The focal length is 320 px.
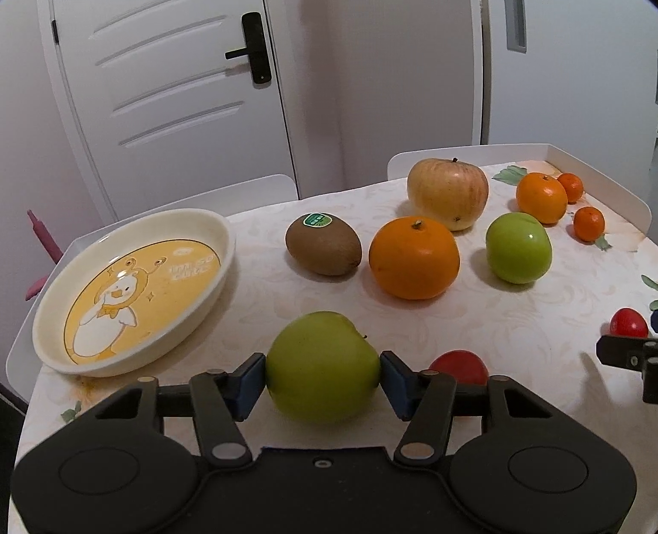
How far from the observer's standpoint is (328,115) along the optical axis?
1.108m

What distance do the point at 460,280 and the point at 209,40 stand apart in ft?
3.650

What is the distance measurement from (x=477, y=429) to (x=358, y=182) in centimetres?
104.8

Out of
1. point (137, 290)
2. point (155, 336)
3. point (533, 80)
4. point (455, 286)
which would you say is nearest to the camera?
point (155, 336)

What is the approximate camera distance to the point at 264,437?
147mm

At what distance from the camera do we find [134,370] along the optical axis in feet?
0.600

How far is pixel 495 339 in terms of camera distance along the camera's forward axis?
17.7 cm

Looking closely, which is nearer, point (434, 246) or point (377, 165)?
point (434, 246)

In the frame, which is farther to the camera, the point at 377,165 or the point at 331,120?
the point at 331,120

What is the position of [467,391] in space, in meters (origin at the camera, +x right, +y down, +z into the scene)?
(0.046, 0.040, 0.092)

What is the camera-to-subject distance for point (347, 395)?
122mm

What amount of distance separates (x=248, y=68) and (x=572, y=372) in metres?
1.169

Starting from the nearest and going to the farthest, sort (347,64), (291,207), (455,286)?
(455,286), (291,207), (347,64)

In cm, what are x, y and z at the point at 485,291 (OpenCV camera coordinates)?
(11.3, 1.6, 21.1)

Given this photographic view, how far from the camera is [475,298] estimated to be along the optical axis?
0.678 feet

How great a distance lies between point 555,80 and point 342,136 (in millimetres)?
846

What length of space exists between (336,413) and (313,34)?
117.8cm

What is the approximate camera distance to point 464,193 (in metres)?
0.236

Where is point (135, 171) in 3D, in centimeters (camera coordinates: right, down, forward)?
(-73.4, -37.8, 102.2)

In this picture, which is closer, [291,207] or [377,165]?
[291,207]

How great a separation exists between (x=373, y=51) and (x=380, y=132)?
224 mm

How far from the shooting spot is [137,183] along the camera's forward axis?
1.049 metres

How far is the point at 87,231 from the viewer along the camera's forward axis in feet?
3.106
